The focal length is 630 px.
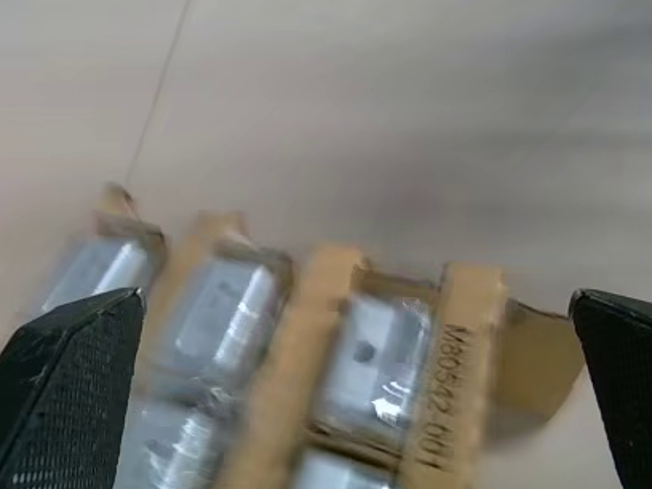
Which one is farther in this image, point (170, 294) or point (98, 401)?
point (170, 294)

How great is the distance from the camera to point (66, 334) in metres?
0.074

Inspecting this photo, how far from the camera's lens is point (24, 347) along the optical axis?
71mm

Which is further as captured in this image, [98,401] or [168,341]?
[168,341]

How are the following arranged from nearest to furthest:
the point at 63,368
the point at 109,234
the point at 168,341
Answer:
the point at 63,368 → the point at 168,341 → the point at 109,234

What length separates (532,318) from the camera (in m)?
0.170

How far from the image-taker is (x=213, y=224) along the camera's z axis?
209 millimetres

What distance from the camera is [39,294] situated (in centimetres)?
18.3

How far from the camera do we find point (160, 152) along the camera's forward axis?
0.947ft

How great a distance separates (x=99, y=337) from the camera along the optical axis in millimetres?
81

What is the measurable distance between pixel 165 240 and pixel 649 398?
0.505 ft

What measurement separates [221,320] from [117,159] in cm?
14.7

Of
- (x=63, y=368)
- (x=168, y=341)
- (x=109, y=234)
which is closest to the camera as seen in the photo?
(x=63, y=368)

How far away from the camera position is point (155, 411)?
0.155 metres

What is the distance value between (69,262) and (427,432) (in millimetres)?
115

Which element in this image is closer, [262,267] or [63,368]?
[63,368]

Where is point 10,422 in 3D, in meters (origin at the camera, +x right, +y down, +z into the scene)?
(-0.031, 0.018, 0.060)

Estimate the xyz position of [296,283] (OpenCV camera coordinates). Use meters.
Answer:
(-0.009, 0.012, 0.194)

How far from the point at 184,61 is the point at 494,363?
239mm

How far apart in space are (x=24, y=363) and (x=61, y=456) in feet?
0.036

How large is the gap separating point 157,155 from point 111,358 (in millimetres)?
216

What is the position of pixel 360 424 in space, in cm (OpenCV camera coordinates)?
(0.8, 4.4, 15.5)

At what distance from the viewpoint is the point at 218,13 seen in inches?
14.27
